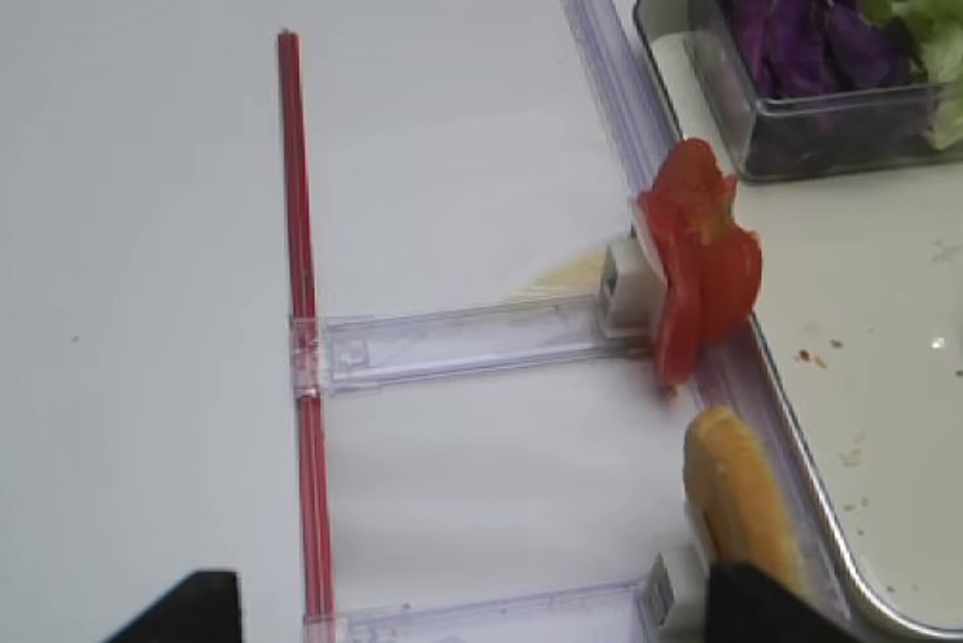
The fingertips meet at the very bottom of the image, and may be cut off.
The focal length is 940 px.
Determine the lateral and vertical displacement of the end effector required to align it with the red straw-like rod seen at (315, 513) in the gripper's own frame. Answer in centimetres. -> 5.7 cm to the left, then 9.6 cm down.
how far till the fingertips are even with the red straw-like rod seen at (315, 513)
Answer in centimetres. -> 22.1 cm.
